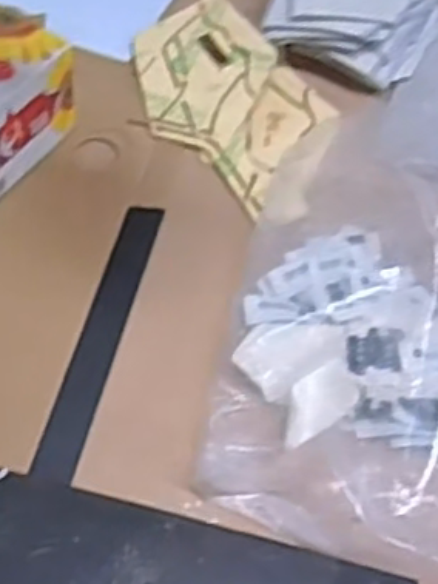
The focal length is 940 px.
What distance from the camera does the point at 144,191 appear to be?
2.027 ft

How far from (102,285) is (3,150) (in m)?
0.103

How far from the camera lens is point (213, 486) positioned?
493 mm

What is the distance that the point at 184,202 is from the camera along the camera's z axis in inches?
24.15

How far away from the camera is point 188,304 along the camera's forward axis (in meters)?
0.563

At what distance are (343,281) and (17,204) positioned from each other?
208 millimetres

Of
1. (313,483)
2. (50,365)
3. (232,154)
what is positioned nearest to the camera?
(313,483)

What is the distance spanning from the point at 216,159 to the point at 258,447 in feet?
0.711

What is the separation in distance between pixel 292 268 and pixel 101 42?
0.247 metres

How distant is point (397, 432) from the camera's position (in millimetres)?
515

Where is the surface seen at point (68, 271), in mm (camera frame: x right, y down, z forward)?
(-93, -12, 583)

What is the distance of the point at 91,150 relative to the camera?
635 millimetres

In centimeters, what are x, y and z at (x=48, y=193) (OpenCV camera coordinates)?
(-10.9, -6.2, 60.7)

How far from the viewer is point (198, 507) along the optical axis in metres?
0.486

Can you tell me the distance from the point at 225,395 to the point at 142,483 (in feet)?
0.223

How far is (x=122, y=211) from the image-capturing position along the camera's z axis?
606 millimetres

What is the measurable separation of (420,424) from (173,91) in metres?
0.295

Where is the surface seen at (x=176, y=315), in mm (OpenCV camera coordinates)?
(-25, 14, 559)

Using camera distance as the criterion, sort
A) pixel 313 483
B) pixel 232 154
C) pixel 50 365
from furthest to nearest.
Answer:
1. pixel 232 154
2. pixel 50 365
3. pixel 313 483

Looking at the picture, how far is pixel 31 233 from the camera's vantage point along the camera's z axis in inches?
23.33

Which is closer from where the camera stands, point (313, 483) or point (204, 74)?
point (313, 483)

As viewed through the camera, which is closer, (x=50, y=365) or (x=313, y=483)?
(x=313, y=483)

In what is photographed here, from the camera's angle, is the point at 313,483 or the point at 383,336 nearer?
the point at 313,483
